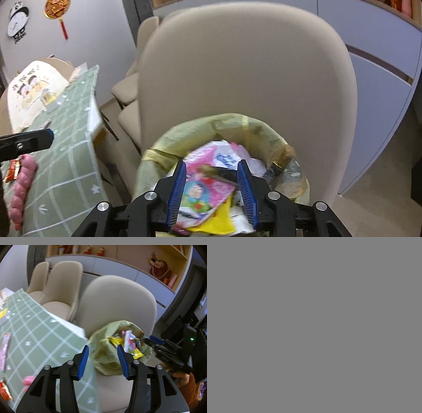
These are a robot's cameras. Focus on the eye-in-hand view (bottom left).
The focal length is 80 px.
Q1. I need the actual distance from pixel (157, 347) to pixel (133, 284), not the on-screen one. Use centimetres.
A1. 27.2

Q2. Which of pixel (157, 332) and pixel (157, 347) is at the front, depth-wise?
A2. pixel (157, 347)

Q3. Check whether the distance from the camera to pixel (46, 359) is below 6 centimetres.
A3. No

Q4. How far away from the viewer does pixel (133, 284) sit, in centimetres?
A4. 29.5

